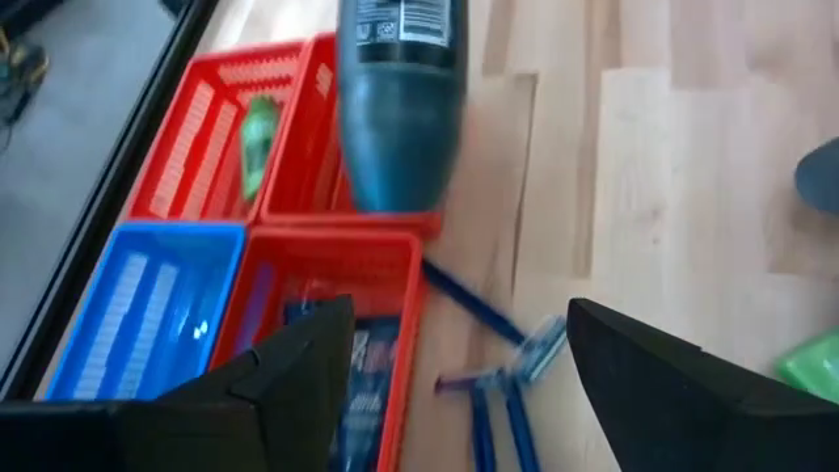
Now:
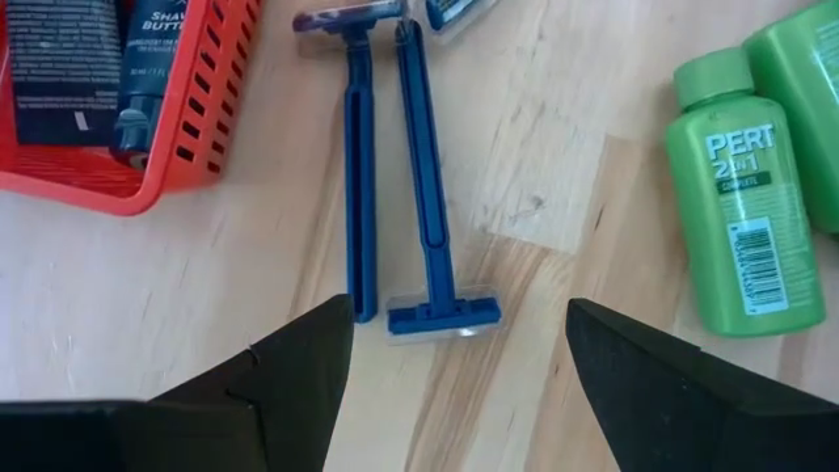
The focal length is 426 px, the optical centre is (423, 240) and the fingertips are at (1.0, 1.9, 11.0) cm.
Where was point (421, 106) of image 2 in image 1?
[525, 441]
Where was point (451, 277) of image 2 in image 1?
out of view
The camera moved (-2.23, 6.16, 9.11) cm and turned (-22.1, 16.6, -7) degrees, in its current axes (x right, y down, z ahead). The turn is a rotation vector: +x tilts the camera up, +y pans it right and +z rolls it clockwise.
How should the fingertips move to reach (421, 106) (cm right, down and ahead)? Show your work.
Same point in image 1: (525, 441)
Lens distortion: small
Corrected for the turn = (525, 441) rotated by (22.1, -16.6, 7) degrees = (382, 263)
Shift in y = 263 - 106 = 157 px
Pixels from centre = 263 - 240 = 23 px
Depth = (focal length * move down - pixels from centre * move ahead) / shift = (426 * 6.16 - 23 * 9.11) / 157 = (2624.16 - 209.53) / 157 = 2414.63 / 157 = 15.4 cm
Right of the camera = (x - centre x) * depth / focal length = (421 - 423) * 15.4 / 426 = -0.1 cm
Down from the camera = (y - centre y) * depth / focal length = (106 - 240) * 15.4 / 426 = -4.8 cm
From the fingertips = (right, down, depth) - fingertips = (-0.1, -4.8, 15.4) - (1.0, 1.9, 11.0) = (-1.1, -6.7, 4.4) cm
Between the fingers? no
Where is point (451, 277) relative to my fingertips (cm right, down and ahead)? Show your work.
Same point in image 1: out of view, so can't triangulate
Estimated depth ≈ 14.8 cm
Right of the camera = (x - centre x) * depth / focal length = (451 - 423) * 14.8 / 426 = 1.0 cm
Down from the camera = (y - centre y) * depth / focal length = (277 - 240) * 14.8 / 426 = 1.3 cm
From the fingertips = (right, down, depth) - fingertips = (1.0, 1.3, 14.8) - (1.0, 1.9, 11.0) = (0.0, -0.6, 3.8) cm
Between the fingers? no
